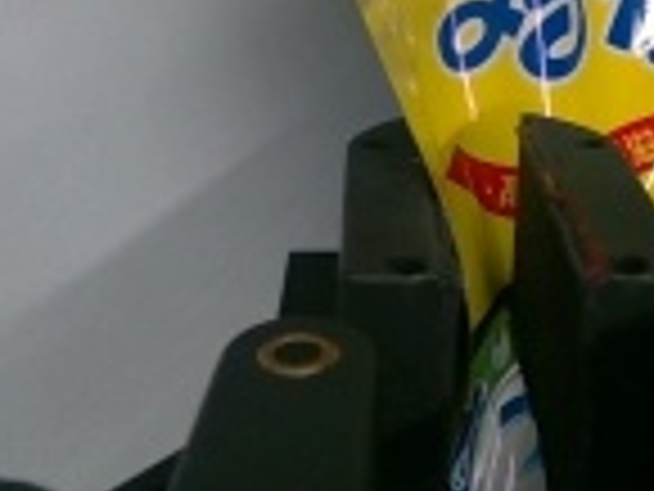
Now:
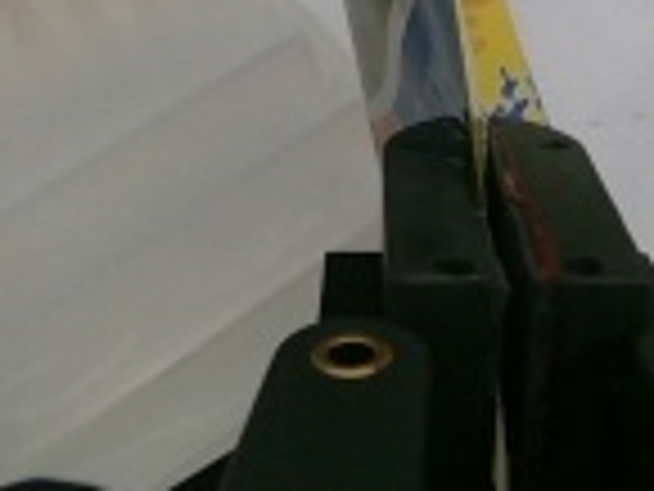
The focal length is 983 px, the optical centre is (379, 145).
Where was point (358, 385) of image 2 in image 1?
on the gripper
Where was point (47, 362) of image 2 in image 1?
out of view
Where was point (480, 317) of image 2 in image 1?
on the gripper
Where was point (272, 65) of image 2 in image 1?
out of view
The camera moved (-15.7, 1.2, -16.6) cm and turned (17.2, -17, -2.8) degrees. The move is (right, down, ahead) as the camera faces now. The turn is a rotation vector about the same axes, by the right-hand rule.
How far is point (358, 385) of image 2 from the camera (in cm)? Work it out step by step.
Match in image 1: it moves with the camera, so can't triangulate
Estimated depth ≈ 6.9 cm
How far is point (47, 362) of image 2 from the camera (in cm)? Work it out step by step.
Match in image 1: out of view, so can't triangulate
Estimated depth ≈ 26.4 cm
